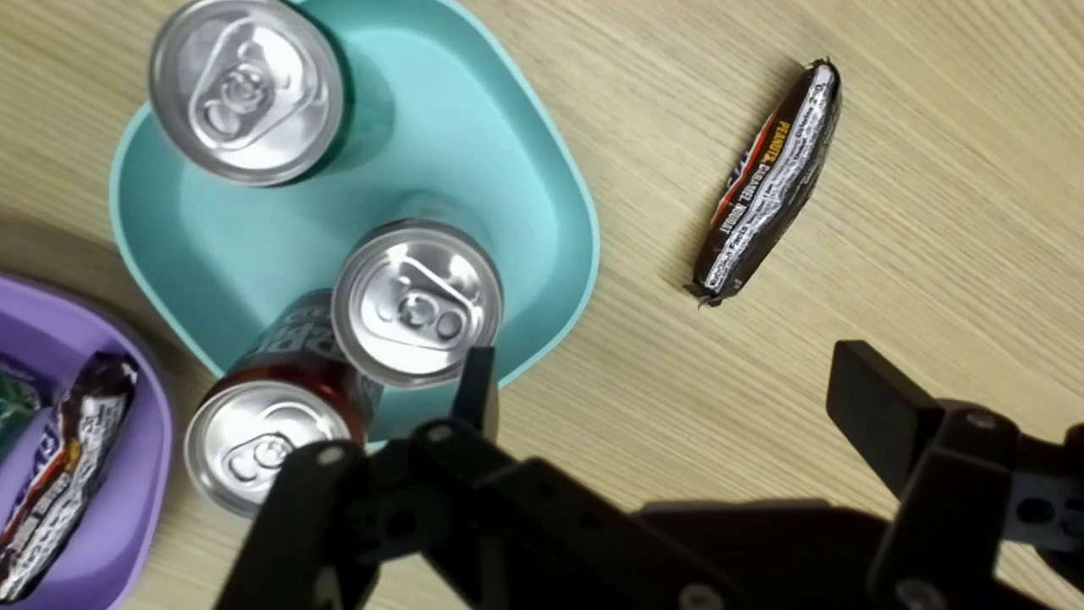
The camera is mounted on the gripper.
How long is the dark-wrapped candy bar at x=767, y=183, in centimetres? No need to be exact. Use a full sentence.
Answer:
Judging from the image, the dark-wrapped candy bar at x=767, y=183 is about 12 cm long.
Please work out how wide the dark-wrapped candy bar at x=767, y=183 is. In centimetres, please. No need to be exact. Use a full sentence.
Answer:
The real width of the dark-wrapped candy bar at x=767, y=183 is roughly 4 cm.
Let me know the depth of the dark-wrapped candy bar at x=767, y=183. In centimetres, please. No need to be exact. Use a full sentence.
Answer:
The dark-wrapped candy bar at x=767, y=183 lies at roughly 29 cm from the camera.
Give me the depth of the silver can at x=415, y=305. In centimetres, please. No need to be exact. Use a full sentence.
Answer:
Looking through the camera, the silver can at x=415, y=305 is about 20 cm away.
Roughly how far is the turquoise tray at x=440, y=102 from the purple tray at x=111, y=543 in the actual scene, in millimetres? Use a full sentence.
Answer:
distance from the turquoise tray at x=440, y=102 to the purple tray at x=111, y=543 is roughly 271 mm
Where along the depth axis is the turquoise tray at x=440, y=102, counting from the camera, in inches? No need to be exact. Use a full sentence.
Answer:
The distance from the camera to the turquoise tray at x=440, y=102 is 11 in.
